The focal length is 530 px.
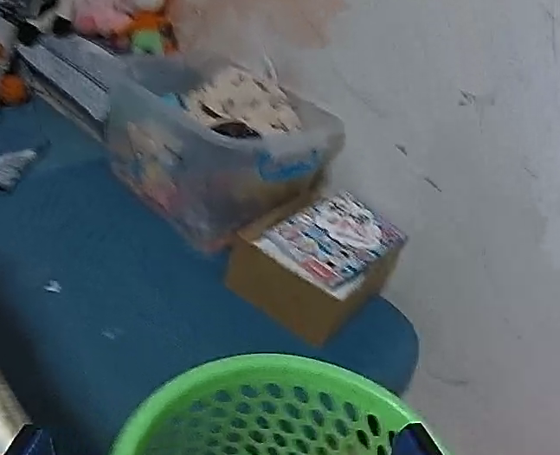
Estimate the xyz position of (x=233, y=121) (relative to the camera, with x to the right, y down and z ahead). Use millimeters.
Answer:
(-80, -188, 931)

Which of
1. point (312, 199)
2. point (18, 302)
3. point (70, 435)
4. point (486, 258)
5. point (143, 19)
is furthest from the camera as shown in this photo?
point (143, 19)

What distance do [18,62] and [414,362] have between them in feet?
4.316

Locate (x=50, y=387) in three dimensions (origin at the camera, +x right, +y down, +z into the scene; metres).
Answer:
(-0.305, 0.210, 0.643)

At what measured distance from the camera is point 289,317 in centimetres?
85.9

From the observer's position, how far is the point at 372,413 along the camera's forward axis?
1.389ft

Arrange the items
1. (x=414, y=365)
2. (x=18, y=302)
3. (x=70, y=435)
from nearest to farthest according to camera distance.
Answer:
(x=70, y=435) < (x=18, y=302) < (x=414, y=365)

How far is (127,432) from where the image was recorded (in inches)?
12.71

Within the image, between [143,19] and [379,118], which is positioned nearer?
[379,118]

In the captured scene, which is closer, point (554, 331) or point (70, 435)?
point (70, 435)

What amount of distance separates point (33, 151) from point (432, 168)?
0.847 metres

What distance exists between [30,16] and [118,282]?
1000 millimetres

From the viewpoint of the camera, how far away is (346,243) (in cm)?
94.8

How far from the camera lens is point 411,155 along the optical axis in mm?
943

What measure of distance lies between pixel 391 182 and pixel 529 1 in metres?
0.424

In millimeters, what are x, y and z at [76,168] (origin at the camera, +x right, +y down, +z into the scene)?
(-440, -137, 1104)

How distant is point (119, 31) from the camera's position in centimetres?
127.5

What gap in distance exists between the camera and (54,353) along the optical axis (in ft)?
2.267

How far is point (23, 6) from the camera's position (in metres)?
1.368

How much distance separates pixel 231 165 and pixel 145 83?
304 millimetres

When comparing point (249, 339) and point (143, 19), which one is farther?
point (143, 19)

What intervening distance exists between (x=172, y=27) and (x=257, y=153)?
630 mm

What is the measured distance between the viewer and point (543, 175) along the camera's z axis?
0.782 m
